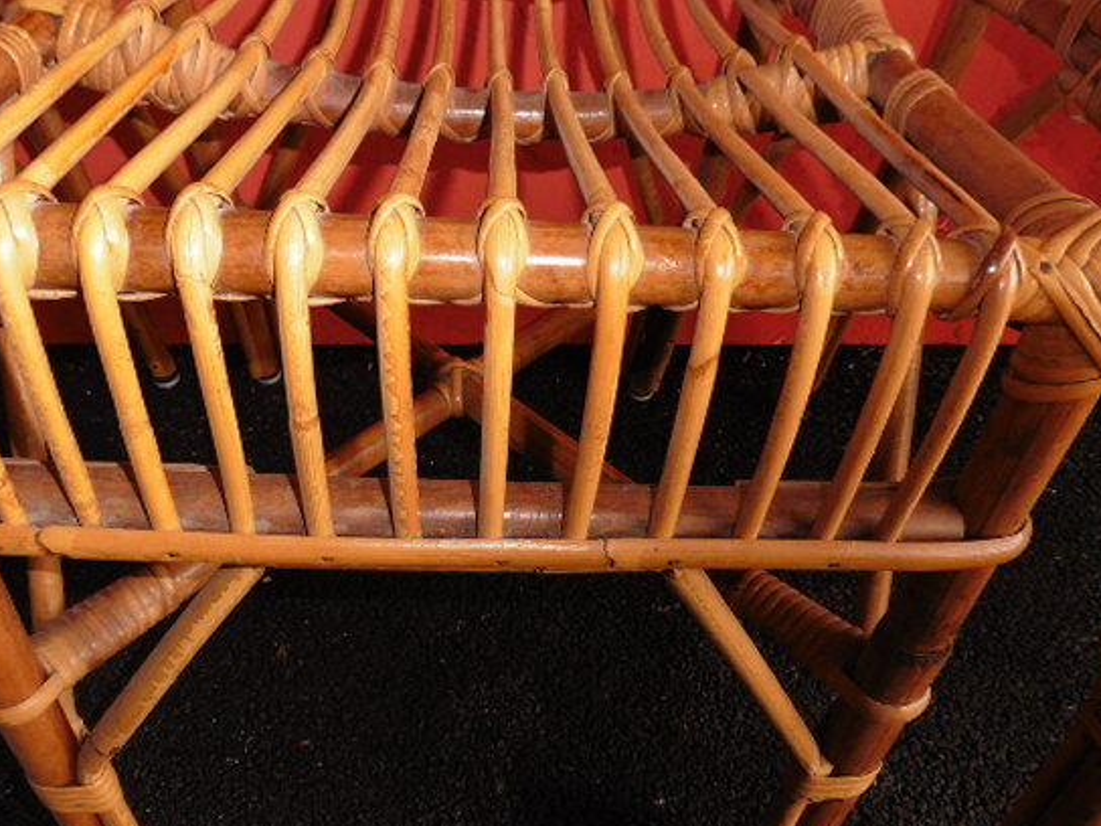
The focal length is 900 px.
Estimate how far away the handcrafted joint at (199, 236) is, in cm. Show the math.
Edges: (205, 183), (186, 285)
Real span ≈ 3.1 cm
Span in the image = √((205 - 186)² + (285 - 183)²) = 104 px
Distance = focal length × real span / span in the image = 900 × 3.1 / 104 = 26.8 cm
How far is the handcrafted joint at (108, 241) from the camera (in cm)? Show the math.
Edges: (108, 185), (84, 296)
Real span ≈ 3.4 cm
Span in the image = √((108 - 84)² + (296 - 185)²) = 114 px
Distance = focal length × real span / span in the image = 900 × 3.4 / 114 = 26.8 cm
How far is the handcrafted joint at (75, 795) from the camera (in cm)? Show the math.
Edges: (43, 804), (120, 783)
Real span ≈ 4.2 cm
Span in the image = √((120 - 43)² + (804 - 783)²) = 80 px
Distance = focal length × real span / span in the image = 900 × 4.2 / 80 = 47.2 cm
